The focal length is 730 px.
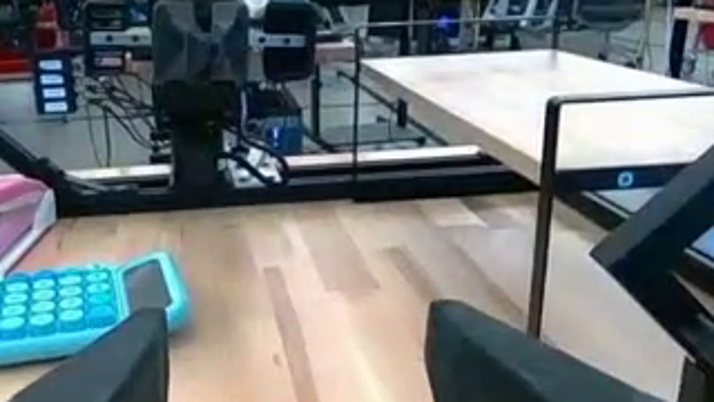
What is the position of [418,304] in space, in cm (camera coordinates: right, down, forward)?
(4.2, 7.6, 54.1)

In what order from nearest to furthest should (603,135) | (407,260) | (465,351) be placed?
(465,351)
(603,135)
(407,260)

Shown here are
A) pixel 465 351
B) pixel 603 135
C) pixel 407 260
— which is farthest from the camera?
pixel 407 260

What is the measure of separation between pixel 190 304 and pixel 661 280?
339mm

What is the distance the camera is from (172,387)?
0.425 meters

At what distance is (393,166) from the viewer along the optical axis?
32.67 inches

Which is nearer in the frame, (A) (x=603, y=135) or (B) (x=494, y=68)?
(A) (x=603, y=135)

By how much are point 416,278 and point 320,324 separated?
0.357 feet

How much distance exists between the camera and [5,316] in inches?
17.76

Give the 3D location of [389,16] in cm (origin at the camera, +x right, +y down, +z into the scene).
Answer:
(14.4, -92.0, 372.1)

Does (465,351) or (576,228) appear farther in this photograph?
(576,228)

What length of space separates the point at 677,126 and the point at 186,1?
0.354m

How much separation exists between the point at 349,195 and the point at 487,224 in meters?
0.151

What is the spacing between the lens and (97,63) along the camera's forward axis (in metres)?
0.575

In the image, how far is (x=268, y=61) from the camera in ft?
1.986

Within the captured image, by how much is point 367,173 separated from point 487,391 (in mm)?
732

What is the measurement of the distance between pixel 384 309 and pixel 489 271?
0.367 ft

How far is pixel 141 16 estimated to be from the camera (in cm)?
58.8

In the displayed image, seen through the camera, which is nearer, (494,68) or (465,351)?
(465,351)

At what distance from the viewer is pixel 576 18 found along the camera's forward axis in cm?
473.3

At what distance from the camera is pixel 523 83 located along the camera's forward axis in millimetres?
576

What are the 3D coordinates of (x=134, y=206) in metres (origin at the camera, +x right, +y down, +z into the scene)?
(-0.232, 0.006, 0.728)

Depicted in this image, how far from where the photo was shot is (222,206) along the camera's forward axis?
0.748 metres
